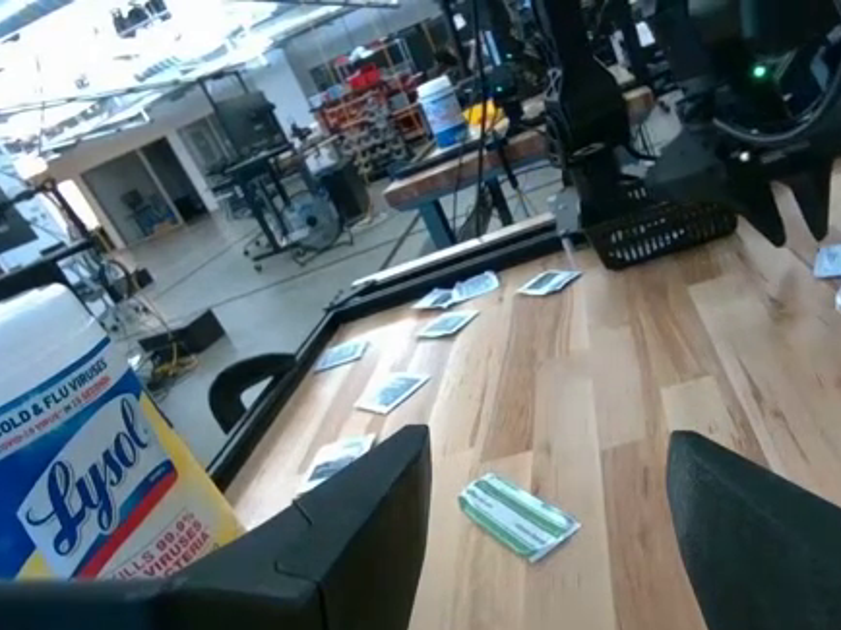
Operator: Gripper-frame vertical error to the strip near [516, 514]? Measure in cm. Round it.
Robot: down 16
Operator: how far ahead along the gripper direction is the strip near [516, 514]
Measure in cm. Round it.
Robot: 22
